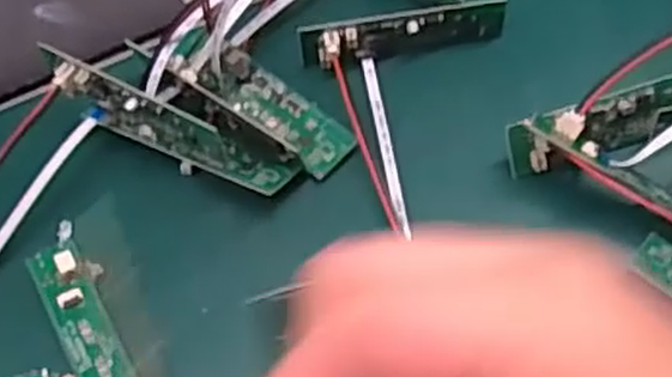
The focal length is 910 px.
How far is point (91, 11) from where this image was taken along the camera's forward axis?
0.395m

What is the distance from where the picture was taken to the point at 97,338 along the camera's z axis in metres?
0.316

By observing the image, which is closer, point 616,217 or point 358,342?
point 358,342

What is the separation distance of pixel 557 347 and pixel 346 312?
37 millimetres

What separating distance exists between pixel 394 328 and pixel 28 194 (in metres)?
0.222

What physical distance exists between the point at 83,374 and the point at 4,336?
3.4 cm

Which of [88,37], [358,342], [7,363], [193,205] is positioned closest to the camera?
[358,342]

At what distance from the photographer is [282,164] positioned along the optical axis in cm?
33.9

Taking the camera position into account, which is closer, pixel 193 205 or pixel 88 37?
pixel 193 205

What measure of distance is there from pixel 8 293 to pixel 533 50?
0.224 meters

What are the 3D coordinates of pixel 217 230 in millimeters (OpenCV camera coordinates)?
(-45, 16, 345)

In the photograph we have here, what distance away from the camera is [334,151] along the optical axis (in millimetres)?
348

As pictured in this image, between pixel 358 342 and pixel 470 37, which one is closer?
pixel 358 342

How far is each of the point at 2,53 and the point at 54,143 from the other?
0.214 feet

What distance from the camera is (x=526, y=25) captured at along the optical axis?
14.83 inches

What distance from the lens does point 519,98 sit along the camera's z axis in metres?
0.359

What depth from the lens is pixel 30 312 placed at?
32.2 centimetres

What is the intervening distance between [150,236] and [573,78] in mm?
178

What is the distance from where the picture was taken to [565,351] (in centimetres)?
14.5

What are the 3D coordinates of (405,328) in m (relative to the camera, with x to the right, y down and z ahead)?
(0.012, 0.023, 0.151)

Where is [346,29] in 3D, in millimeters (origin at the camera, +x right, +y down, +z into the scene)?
(4, -63, 358)

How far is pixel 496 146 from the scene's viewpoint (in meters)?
0.347

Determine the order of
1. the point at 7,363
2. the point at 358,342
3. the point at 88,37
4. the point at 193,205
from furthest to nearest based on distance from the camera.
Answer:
the point at 88,37 > the point at 193,205 > the point at 7,363 > the point at 358,342
